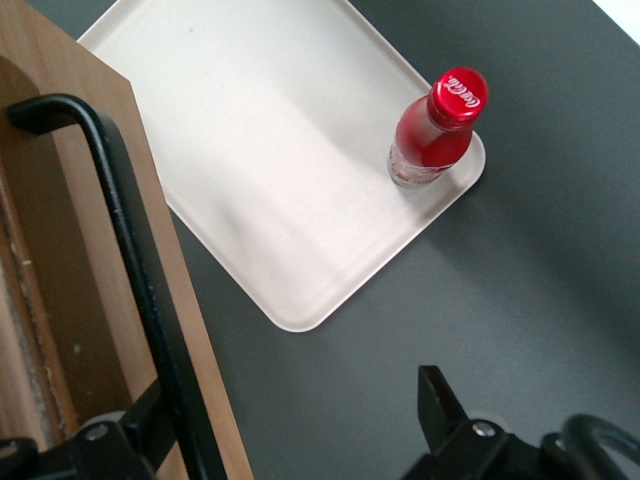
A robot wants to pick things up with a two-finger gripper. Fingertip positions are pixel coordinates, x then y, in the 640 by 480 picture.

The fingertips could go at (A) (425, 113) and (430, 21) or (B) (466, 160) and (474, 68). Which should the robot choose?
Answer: B

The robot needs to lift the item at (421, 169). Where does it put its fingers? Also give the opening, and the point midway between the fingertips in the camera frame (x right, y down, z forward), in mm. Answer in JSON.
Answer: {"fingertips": [[407, 94], [474, 146]], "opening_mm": 51, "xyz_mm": [70, -73, 232]}

